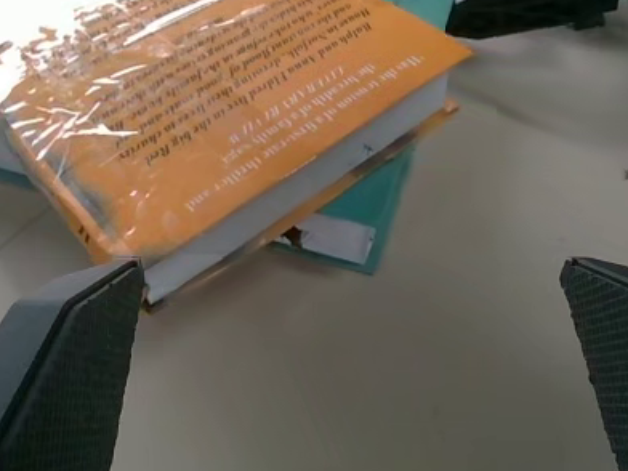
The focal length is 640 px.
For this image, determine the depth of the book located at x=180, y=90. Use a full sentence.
In camera coordinates, the book located at x=180, y=90 has a depth of 24cm.
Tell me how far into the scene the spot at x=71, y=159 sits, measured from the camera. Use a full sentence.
The spot at x=71, y=159 appears at a camera distance of 23cm.
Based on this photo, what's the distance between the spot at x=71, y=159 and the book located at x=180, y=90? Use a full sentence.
The estimated distance from the book located at x=180, y=90 to the spot at x=71, y=159 is 5cm.
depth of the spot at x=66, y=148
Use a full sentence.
The distance from the camera to the spot at x=66, y=148 is 23cm.
